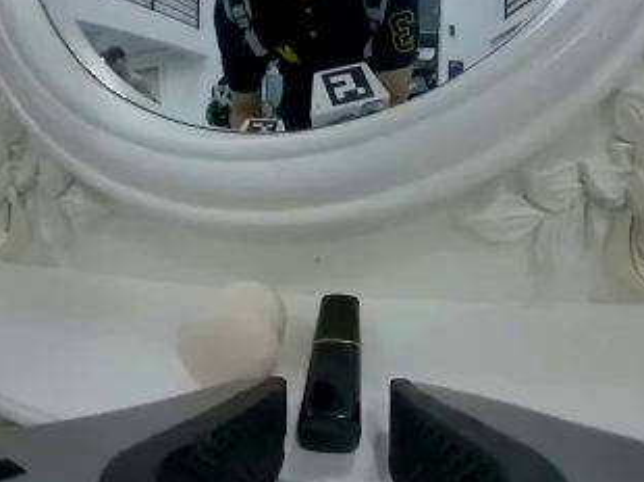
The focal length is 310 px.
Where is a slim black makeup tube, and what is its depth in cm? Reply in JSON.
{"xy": [333, 397], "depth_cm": 11.2}
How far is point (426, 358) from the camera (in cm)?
14.2
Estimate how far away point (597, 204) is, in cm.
15.0
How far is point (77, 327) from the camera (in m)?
0.149
